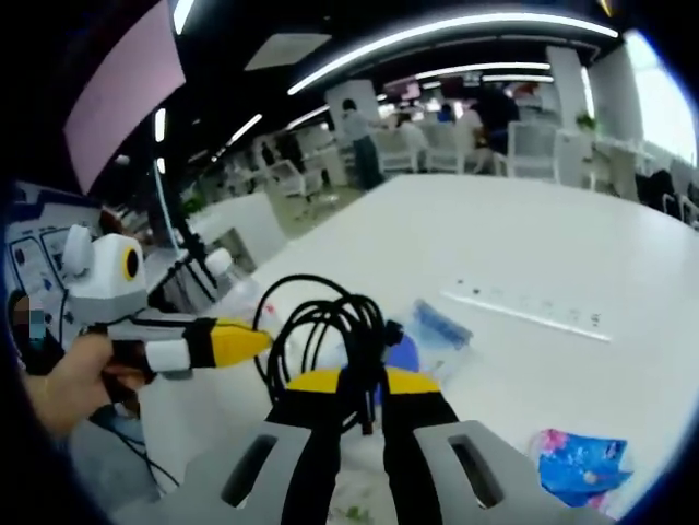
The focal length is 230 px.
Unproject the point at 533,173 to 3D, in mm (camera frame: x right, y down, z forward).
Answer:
(1402, -761, 1372)

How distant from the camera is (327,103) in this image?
4.448 metres

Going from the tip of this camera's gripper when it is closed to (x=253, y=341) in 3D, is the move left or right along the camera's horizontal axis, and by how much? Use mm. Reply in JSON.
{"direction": "left", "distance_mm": 88}

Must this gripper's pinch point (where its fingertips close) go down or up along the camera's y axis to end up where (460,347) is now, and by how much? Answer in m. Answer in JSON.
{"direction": "down", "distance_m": 0.034}

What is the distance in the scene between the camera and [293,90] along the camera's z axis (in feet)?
13.176

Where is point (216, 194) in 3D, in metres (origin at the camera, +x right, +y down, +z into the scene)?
(-3.324, -1.699, 4.435)

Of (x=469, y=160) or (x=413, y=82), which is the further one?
(x=413, y=82)

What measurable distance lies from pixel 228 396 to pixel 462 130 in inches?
104.11

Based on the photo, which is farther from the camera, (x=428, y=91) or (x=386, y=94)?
(x=386, y=94)

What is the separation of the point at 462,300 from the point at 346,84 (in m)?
5.611

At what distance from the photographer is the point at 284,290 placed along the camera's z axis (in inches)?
18.11

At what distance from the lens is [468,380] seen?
213 mm

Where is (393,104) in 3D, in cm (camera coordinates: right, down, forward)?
(48.7, -237.2, 274.6)

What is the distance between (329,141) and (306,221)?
290.5 centimetres

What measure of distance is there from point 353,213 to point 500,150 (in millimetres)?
1948

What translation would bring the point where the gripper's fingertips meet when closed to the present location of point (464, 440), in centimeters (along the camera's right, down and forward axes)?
(1.9, -0.5, -7.9)

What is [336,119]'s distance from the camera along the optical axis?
4605mm

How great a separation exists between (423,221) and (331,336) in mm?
354

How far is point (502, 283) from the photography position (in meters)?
0.305

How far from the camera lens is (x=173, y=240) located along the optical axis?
1.375ft

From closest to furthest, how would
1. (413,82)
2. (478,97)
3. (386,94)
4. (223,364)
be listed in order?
(223,364), (478,97), (413,82), (386,94)

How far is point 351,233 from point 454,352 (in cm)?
42.1

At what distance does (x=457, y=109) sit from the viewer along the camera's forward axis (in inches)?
90.24

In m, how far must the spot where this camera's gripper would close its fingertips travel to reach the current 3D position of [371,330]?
0.019

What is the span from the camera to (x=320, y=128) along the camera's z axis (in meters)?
4.741

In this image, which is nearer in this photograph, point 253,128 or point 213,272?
point 213,272

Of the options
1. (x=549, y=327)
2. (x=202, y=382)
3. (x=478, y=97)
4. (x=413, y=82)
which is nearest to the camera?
(x=549, y=327)
